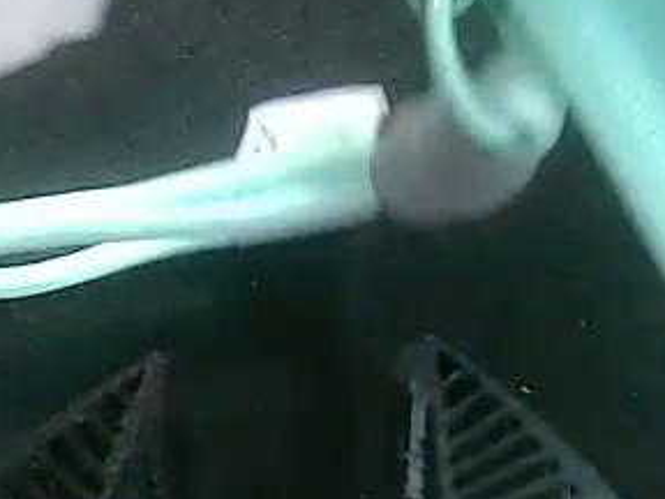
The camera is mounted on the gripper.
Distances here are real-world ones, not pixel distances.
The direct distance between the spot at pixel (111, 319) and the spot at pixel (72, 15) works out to seven centimetres.
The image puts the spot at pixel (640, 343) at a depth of twenty-one centimetres.
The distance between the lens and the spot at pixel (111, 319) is nineteen centimetres.
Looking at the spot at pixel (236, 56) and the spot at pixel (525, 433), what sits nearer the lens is the spot at pixel (525, 433).
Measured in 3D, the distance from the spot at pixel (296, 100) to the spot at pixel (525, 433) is eleven centimetres.
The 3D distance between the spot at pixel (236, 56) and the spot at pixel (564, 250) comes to eight centimetres.
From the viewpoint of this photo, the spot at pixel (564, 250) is twenty-two centimetres away.
